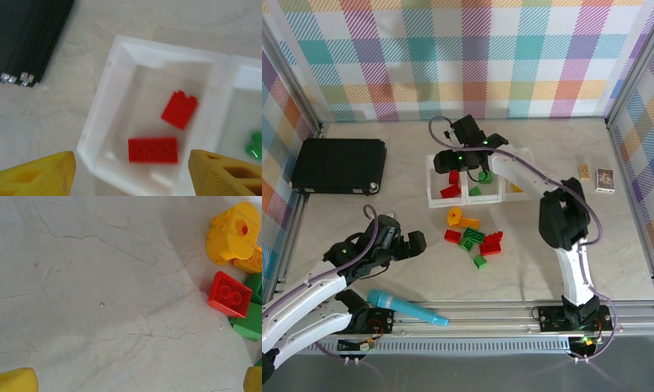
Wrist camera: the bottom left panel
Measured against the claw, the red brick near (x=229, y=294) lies right.
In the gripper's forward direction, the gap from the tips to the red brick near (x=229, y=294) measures 0.122 m.
